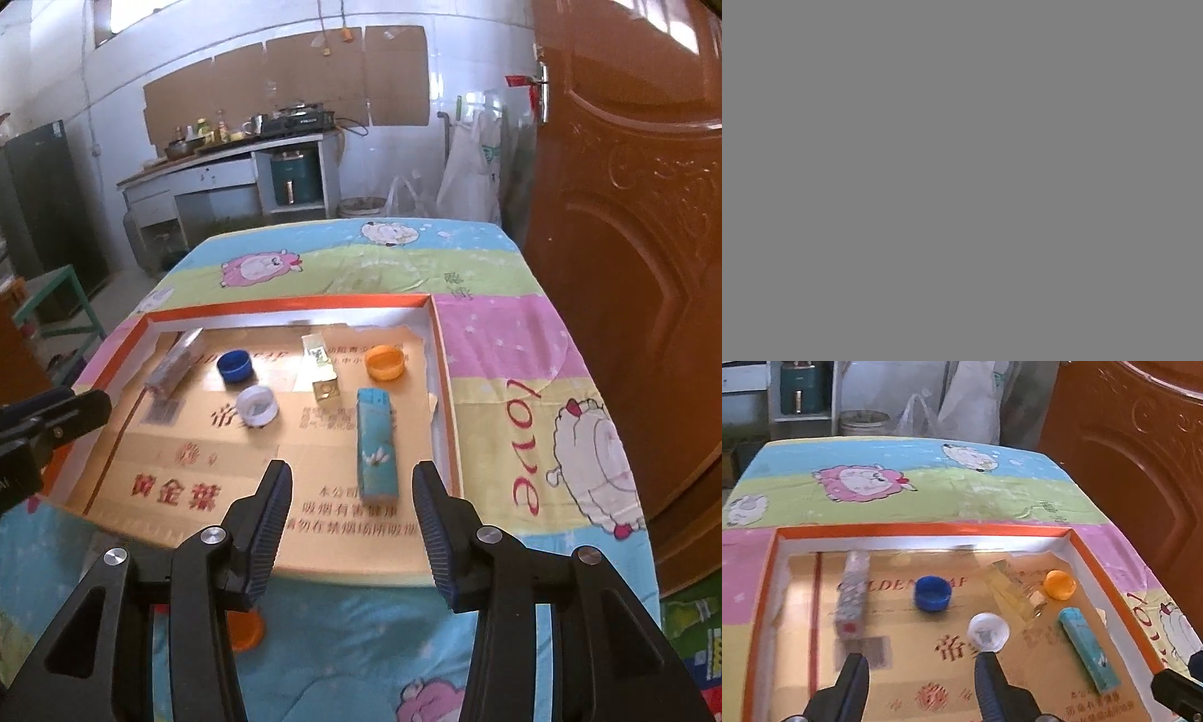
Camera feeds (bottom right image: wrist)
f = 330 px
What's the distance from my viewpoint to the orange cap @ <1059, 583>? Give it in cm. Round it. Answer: Close to 29 centimetres.
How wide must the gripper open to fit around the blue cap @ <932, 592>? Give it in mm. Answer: It's about 31 millimetres across.
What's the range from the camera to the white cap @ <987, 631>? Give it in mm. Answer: Looks like 236 millimetres.
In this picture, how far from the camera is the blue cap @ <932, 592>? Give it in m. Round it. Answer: It's about 0.26 metres away.
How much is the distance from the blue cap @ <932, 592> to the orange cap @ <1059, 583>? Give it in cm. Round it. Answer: It comes to 12 centimetres.
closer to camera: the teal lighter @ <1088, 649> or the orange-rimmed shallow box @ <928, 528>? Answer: The teal lighter, I think.
